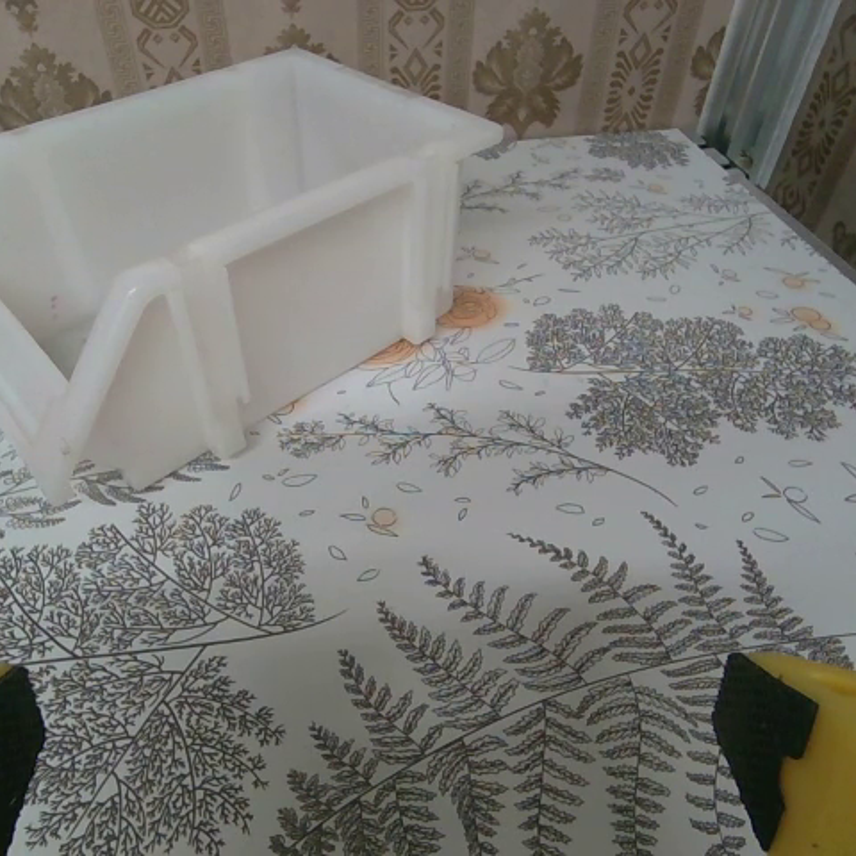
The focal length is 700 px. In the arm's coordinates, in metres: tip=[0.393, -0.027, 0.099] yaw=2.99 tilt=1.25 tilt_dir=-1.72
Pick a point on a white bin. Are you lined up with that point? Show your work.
White bin: at (168, 259)
Where the gripper would land if lowered straight down: below the image
Error right in the image ≈ -0.052 m
Error up in the image ≈ 0.120 m
Image right, in the arm's axes = (cos(yaw), sin(yaw)) = (cos(2.99), sin(2.99)) = (-0.989, 0.151)
Image up, in the arm's axes = (-sin(yaw), cos(yaw)) = (-0.151, -0.989)
Move = error right × image right + error up × image up = -0.052 × (-0.989, 0.151) + 0.120 × (-0.151, -0.989) = (0.033, -0.127) m
New position = tip + move = (0.393, -0.027) + (0.033, -0.127) = (0.426, -0.154) m
Distance to move = √(0.033² + (-0.127)²) = 0.131 m
Lined up (within 0.02 m)? 0.131 ≥ 0.02, so no
